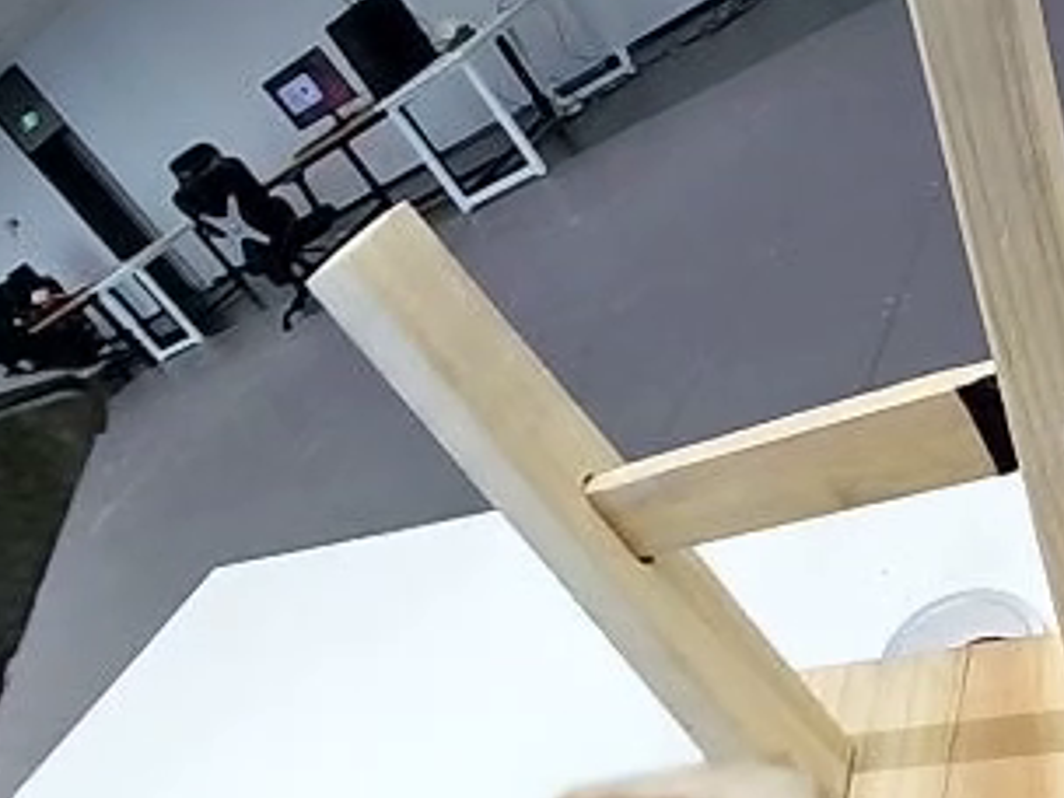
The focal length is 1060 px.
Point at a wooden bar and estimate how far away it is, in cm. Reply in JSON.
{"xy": [908, 439], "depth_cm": 23.3}
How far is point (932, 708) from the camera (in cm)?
32.3
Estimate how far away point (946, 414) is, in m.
0.23
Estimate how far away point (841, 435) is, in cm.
24.0
